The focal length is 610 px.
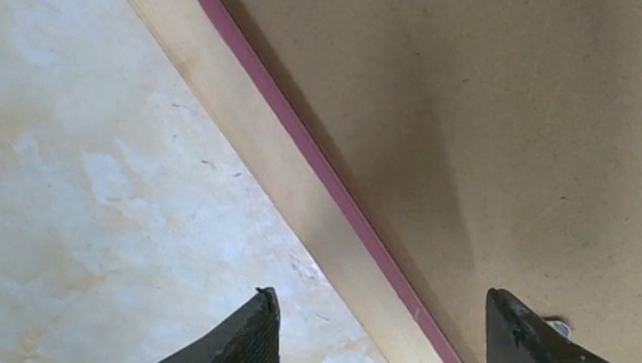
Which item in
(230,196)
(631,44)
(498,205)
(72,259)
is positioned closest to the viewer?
(631,44)

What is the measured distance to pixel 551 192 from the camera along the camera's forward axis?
0.491ft

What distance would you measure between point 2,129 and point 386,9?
12.3 centimetres

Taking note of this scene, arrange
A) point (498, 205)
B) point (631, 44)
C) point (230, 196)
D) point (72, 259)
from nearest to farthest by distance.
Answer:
point (631, 44)
point (498, 205)
point (230, 196)
point (72, 259)

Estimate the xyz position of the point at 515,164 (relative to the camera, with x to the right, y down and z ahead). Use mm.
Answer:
(49, -4, 149)

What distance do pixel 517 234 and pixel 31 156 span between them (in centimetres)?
14.7

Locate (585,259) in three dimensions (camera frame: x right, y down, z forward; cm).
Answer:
(7.1, 2.1, 15.4)

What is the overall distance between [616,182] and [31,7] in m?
0.16

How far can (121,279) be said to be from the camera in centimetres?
20.6

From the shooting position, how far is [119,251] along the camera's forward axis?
0.20 meters

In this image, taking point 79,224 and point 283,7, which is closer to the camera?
point 283,7

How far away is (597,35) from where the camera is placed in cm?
13.2

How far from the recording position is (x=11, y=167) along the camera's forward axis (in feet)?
0.65

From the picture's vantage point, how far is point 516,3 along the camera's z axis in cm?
13.5

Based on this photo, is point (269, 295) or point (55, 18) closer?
point (269, 295)

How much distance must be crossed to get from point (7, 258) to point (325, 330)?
11.2 centimetres

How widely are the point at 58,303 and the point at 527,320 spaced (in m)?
0.17

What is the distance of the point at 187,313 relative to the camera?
0.20 metres

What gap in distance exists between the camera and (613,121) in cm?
13.8

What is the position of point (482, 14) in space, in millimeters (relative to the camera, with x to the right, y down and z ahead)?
(37, -38, 138)

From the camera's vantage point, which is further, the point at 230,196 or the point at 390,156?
the point at 230,196

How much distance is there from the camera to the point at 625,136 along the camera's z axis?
0.14 m

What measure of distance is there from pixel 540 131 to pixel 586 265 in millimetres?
40
